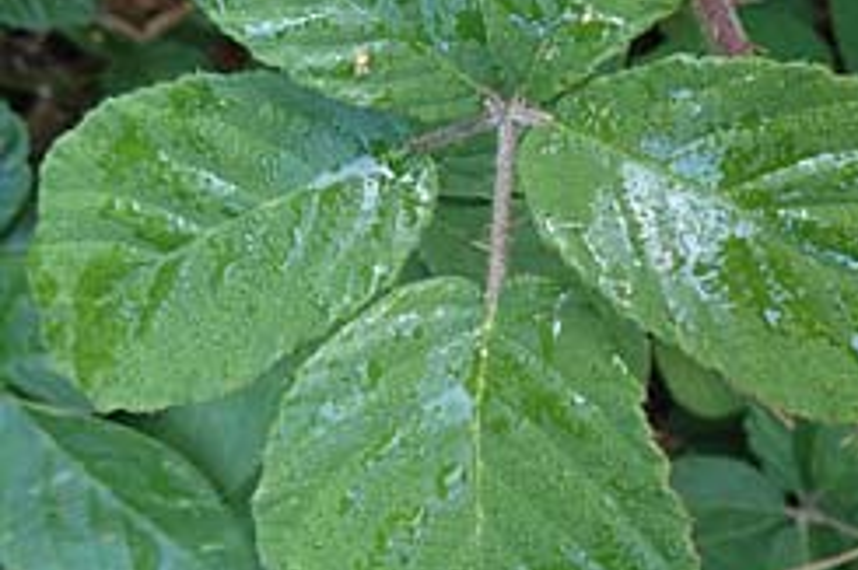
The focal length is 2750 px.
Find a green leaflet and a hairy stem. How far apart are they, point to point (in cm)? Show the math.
Green leaflet: pixel (481, 561), depth: about 34.8 cm
Hairy stem: pixel (502, 208), depth: about 36.2 cm
Gap across the image: about 4.5 cm
Depth gap = 36.2 - 34.8 = 1.4 cm
Total distance = sqrt(gap across the image^2 + depth gap^2) = sqrt(4.5^2 + 1.4^2) = 4.7 cm
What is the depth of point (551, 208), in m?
0.352
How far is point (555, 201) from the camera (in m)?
0.353
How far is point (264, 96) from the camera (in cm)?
37.5
